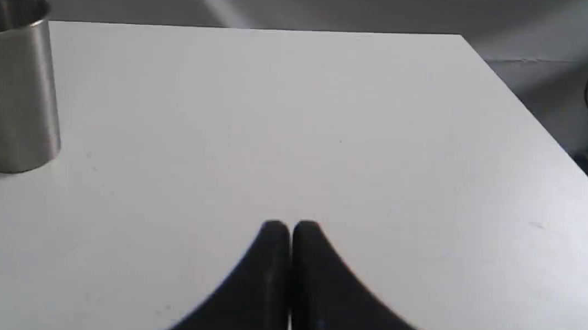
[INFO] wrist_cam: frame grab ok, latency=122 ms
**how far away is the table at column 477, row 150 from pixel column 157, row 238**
12.5 in.

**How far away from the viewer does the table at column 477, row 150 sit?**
19.2 in.

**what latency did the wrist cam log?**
122 ms

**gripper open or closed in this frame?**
Closed, fingers together

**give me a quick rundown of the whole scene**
A mostly empty white tabletop fills the view, with a shiny metal cylindrical container partly cut off at the left edge. Two dark gripper fingers come in from the bottom, pressed together with nothing visible between them. Past the table's right edge it's darker.

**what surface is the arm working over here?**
It's a plain, smooth white tabletop.

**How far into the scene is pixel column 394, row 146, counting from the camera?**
18.8 in.

